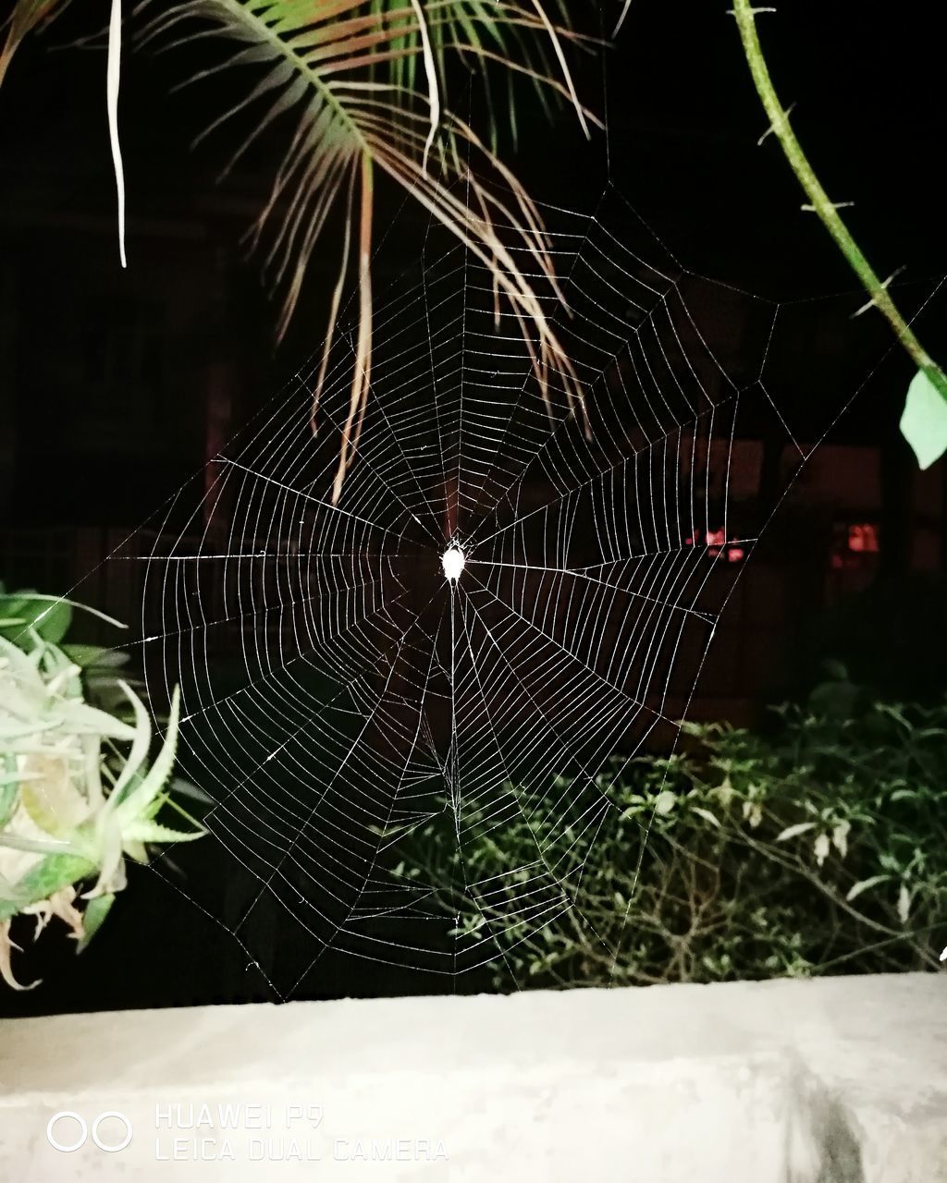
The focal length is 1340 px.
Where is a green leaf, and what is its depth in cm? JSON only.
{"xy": [156, 833], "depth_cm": 83.2}
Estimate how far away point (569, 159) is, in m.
0.853
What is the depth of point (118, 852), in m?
0.825
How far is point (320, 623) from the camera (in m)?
0.851
